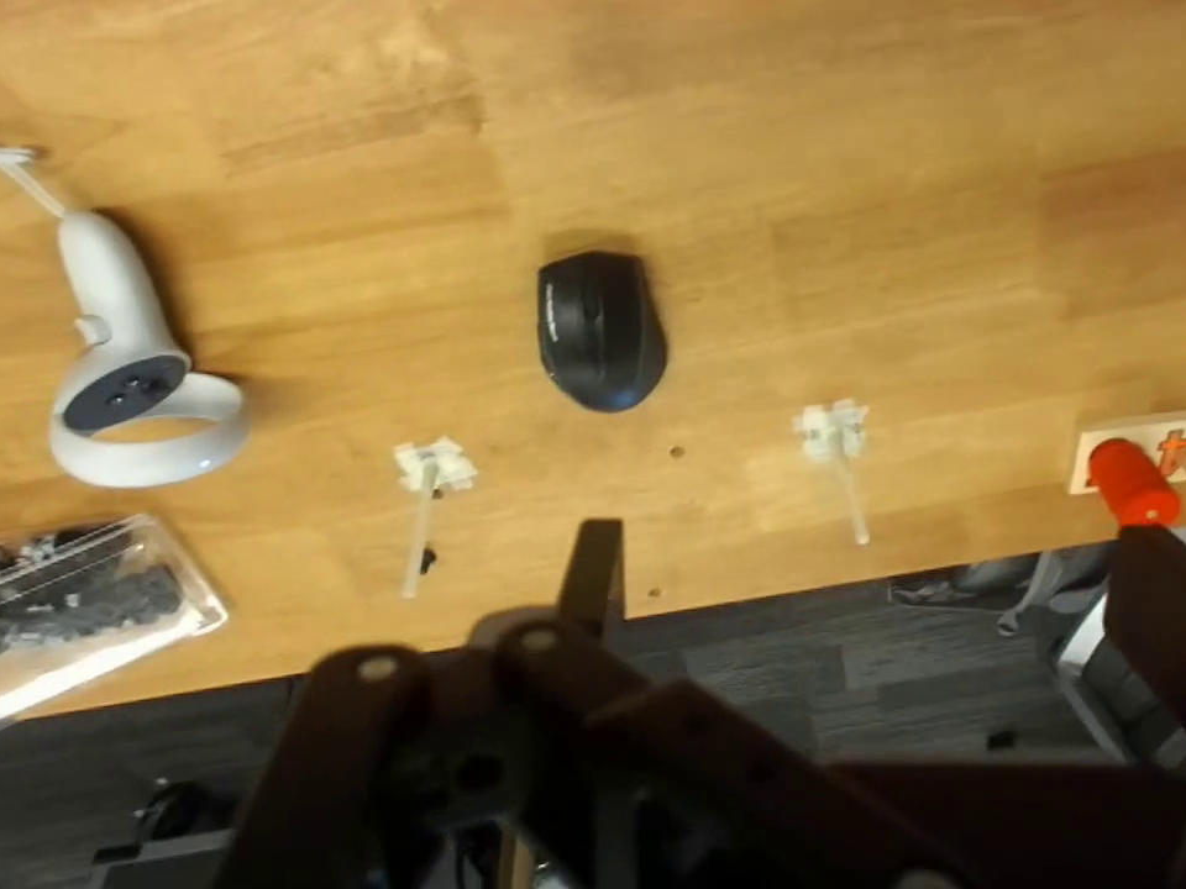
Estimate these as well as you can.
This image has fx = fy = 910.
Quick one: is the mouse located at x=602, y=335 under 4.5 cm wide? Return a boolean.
false
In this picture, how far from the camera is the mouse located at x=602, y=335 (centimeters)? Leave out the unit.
48.4
